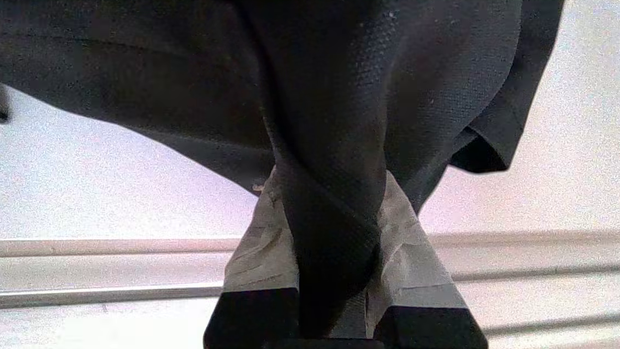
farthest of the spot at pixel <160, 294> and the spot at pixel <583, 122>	the spot at pixel <583, 122>
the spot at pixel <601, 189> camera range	27 cm
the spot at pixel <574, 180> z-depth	27 cm
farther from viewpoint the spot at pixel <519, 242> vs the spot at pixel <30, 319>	the spot at pixel <519, 242>
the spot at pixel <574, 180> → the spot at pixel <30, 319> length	35 cm
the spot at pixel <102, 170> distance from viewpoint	17 cm
